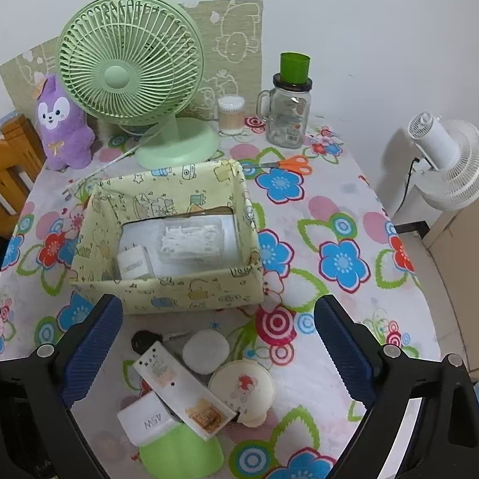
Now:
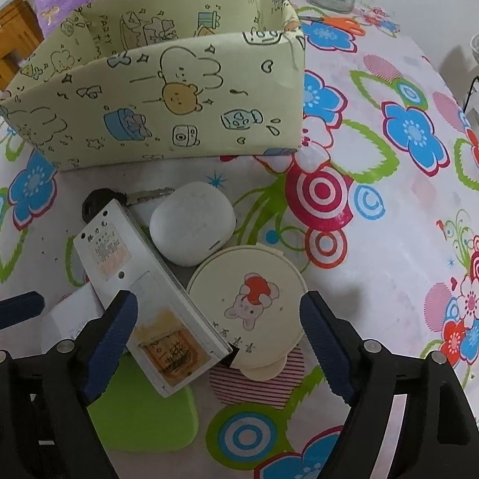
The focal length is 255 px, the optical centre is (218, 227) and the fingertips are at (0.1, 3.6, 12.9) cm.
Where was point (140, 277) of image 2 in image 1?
[185, 384]
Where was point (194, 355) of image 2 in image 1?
[219, 417]
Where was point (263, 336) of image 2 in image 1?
[252, 404]
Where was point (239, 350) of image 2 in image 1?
[240, 413]
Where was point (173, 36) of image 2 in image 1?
[173, 210]
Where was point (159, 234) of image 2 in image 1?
[189, 360]
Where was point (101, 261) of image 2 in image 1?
[157, 377]
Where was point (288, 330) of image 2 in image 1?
[264, 399]
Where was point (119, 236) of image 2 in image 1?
[167, 363]
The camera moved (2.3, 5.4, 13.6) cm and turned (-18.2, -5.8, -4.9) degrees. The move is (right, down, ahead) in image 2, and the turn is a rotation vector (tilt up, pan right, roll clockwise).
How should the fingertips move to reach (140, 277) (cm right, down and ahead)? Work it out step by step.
In image 1: (185, 384)
Lens distortion: too large to triangulate
Depth by eye ≈ 13.5 cm
Right of the camera ≈ -4.3 cm
Down from the camera ≈ 2.8 cm
From the fingertips = (right, down, depth) − fingertips = (-4.3, 2.8, 13.5) − (0.1, 3.6, 12.9) = (-4.4, -0.8, 0.6) cm
Between the fingers? maybe
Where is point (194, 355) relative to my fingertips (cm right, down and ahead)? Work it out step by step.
In image 1: (219, 417)
Lens distortion: too large to triangulate
Depth by eye ≈ 11.3 cm
Right of the camera ≈ -1.2 cm
Down from the camera ≈ 6.2 cm
From the fingertips = (right, down, depth) − fingertips = (-1.2, 6.2, 11.3) − (0.1, 3.6, 12.9) = (-1.3, 2.6, -1.6) cm
Between the fingers? no
